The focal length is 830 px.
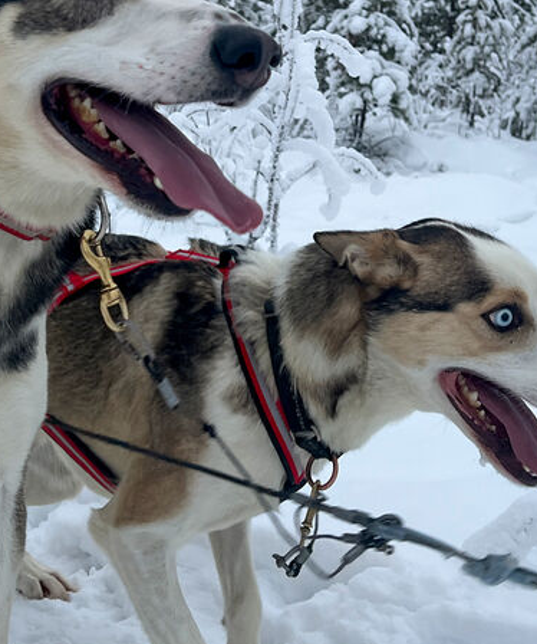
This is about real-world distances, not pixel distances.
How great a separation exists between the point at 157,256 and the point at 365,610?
1348 mm

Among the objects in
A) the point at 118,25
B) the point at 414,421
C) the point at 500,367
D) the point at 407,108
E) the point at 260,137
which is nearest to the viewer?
the point at 118,25

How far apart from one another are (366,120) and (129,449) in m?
13.0

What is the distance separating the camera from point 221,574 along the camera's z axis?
2.54 m

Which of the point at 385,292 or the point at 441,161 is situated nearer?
the point at 385,292

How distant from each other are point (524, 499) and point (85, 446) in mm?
1647

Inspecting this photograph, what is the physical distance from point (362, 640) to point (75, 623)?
937mm

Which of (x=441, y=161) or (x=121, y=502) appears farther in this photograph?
(x=441, y=161)

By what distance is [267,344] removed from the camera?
2273mm

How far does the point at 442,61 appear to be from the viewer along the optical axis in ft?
59.6

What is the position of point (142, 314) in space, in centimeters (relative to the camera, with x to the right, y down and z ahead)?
(-38, -2, 249)

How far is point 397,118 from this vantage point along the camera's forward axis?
13417 millimetres

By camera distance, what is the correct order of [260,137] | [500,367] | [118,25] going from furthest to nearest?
[260,137] → [500,367] → [118,25]

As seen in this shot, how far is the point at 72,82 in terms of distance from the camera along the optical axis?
5.11ft

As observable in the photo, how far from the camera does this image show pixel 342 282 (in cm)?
228

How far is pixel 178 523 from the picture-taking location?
2.17 meters

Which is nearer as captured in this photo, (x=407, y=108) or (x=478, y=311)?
(x=478, y=311)

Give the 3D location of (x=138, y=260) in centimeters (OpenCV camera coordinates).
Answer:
(-42, -20, 268)

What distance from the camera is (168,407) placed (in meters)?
2.28

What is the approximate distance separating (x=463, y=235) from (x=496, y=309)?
248 millimetres

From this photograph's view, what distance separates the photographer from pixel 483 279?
2172mm

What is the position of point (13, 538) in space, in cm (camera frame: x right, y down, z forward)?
(-60, 51, 194)

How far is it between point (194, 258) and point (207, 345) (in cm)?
40
